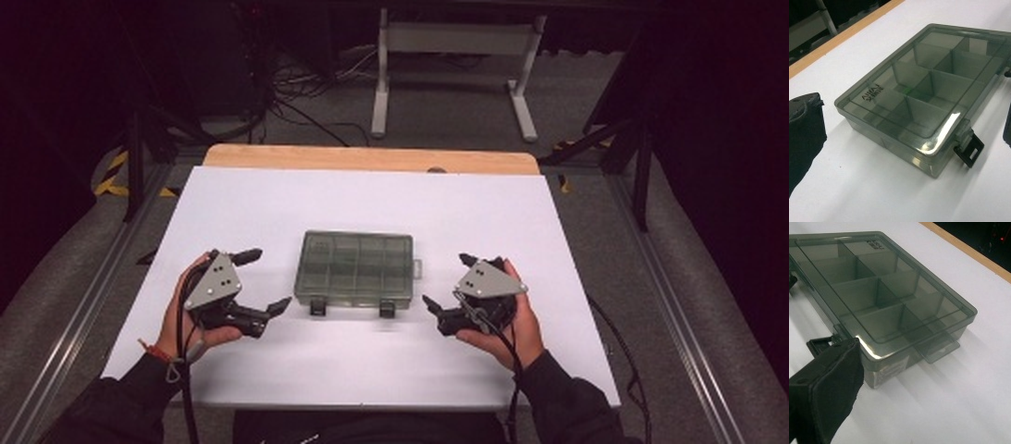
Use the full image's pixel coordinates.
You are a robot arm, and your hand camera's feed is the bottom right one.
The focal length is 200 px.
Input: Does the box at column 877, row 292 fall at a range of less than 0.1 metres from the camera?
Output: no
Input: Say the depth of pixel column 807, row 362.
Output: It's roughly 19.6 centimetres from the lens.
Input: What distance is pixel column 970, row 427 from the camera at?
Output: I'd say 17.2 centimetres.
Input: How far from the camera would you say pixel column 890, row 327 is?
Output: Around 20.0 centimetres.
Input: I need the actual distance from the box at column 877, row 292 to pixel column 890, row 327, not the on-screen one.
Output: Around 6.3 centimetres.
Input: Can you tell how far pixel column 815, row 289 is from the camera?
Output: Estimated at 19.7 centimetres.
